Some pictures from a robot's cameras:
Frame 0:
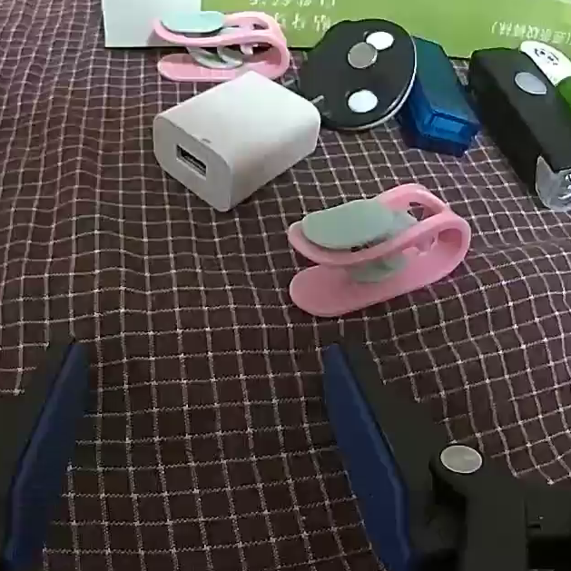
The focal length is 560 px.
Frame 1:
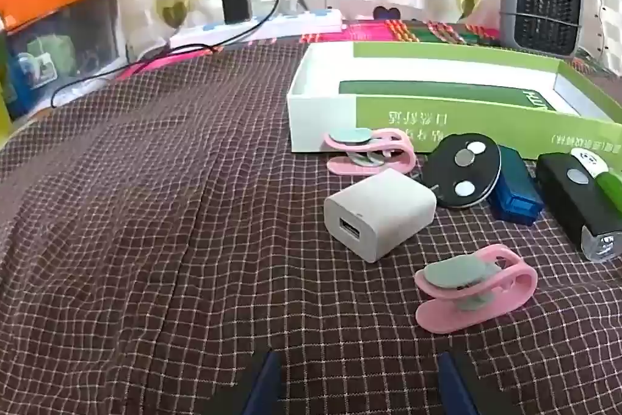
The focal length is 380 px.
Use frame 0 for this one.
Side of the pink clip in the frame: right.
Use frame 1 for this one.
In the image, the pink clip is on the right.
